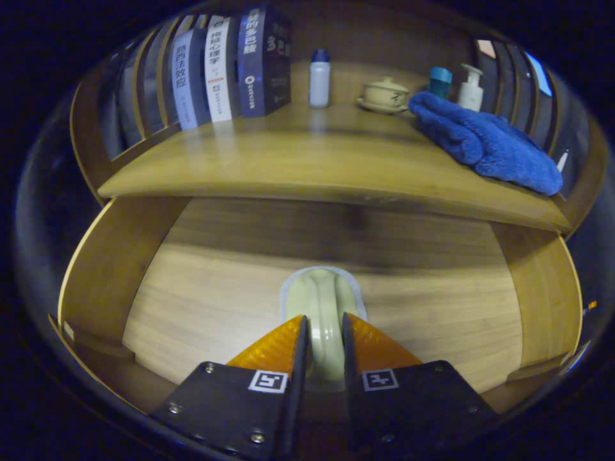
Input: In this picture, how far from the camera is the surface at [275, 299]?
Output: Around 18.6 centimetres.
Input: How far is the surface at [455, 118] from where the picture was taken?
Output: The camera is 13.6 centimetres from the surface at [455, 118].
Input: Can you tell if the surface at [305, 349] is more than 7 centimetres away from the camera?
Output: Yes
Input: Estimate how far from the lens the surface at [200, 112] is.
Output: About 23.9 centimetres from the camera.
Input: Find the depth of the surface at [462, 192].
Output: Roughly 11.2 centimetres.
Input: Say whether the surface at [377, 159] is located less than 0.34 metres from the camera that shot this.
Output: Yes
